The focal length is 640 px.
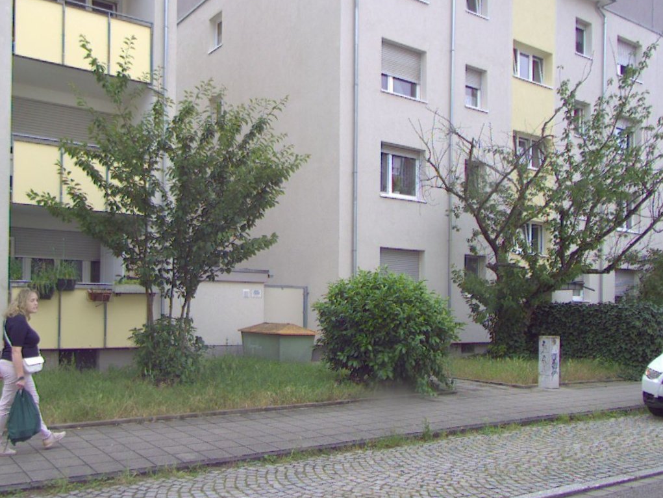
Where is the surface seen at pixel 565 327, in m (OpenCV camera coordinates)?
(5.71, 1.93, 17.06)

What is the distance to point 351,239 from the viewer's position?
17.2 m

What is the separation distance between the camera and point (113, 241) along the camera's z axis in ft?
32.5

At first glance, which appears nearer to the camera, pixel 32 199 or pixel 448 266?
pixel 32 199

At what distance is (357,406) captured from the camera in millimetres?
9347

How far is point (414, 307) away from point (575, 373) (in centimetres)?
534

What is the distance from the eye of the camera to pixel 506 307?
17059 mm

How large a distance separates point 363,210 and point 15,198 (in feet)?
30.0

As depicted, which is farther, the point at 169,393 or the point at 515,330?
the point at 515,330

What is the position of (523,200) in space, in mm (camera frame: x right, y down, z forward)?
(5285, -1253, 19376)

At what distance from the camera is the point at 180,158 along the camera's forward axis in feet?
31.0

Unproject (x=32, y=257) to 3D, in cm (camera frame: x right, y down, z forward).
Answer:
(-680, 15, 1374)

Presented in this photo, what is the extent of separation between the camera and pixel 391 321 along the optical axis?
432 inches

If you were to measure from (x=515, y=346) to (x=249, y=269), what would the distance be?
7.04 metres

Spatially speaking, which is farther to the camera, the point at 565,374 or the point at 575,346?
the point at 575,346

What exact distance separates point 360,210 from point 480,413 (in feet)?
29.9

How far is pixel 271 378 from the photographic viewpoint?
10.3 m

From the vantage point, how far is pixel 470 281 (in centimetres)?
1715

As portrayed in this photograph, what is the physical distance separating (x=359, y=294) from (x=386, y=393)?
1.65 m

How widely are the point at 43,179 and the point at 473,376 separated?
31.1 feet

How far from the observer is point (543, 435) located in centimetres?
832

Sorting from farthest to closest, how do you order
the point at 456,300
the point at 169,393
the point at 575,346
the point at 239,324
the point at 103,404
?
1. the point at 456,300
2. the point at 575,346
3. the point at 239,324
4. the point at 169,393
5. the point at 103,404

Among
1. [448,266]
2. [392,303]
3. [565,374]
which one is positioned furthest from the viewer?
[448,266]
